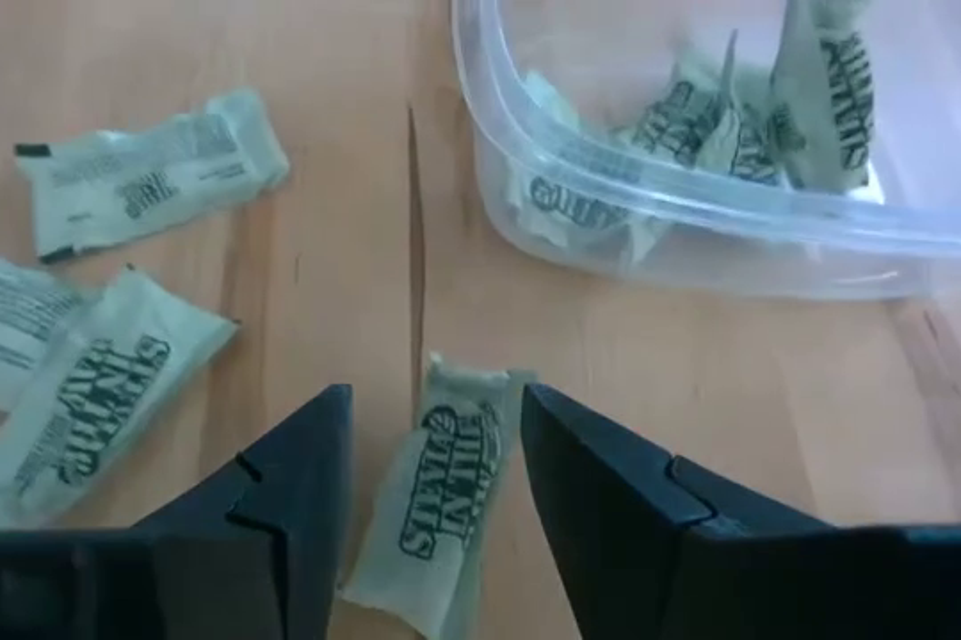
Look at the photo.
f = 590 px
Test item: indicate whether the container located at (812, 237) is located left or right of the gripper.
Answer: right
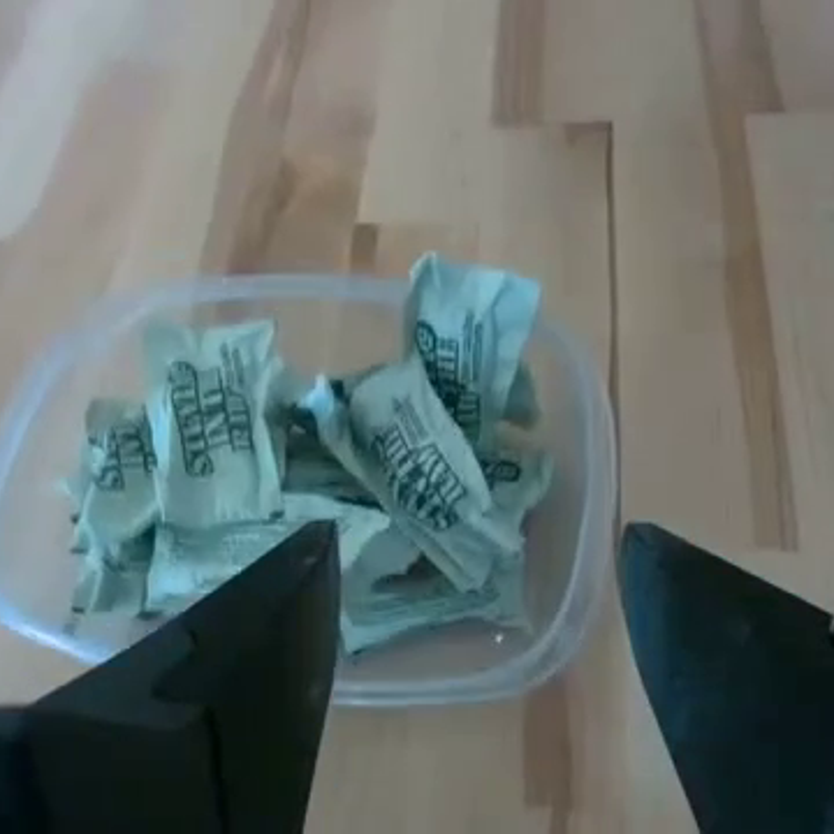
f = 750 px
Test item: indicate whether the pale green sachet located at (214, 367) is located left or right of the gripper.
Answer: left
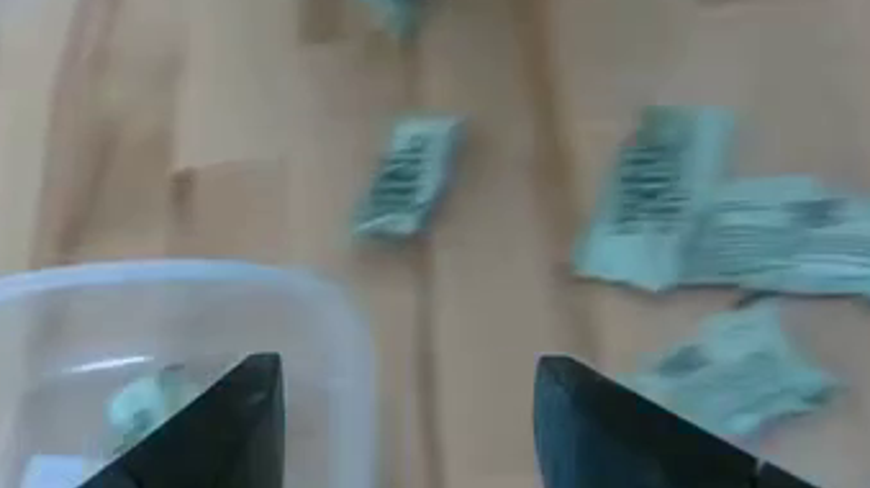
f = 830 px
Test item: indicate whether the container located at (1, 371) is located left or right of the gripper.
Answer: left
